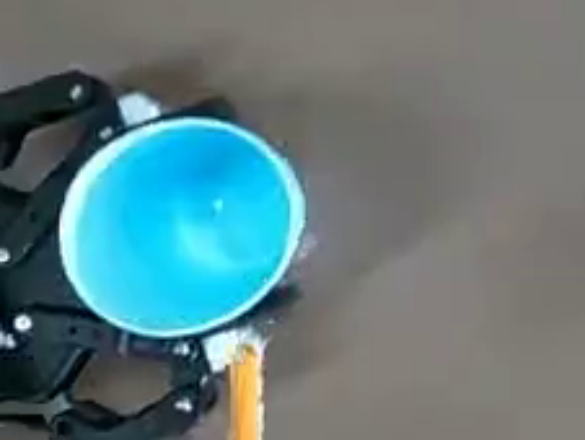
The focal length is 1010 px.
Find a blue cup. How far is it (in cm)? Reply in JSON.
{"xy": [182, 221], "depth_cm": 37.8}
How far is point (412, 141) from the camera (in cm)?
39.4
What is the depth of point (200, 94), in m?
0.41
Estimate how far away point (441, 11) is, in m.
0.39
